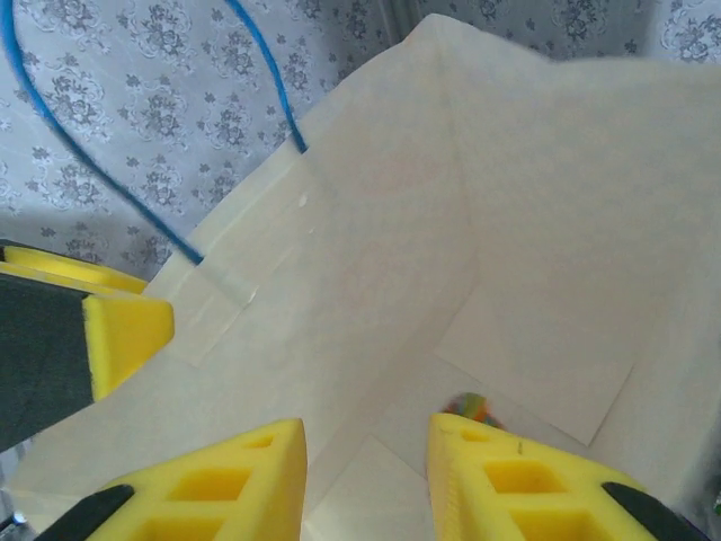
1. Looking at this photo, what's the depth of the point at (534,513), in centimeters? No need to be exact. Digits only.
6
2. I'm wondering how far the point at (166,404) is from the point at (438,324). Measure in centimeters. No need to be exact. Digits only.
26
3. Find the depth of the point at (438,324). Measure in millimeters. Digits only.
404
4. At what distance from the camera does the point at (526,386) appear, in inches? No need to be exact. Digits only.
15
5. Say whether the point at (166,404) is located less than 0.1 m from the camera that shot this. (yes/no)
No.
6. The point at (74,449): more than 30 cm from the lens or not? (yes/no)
No.
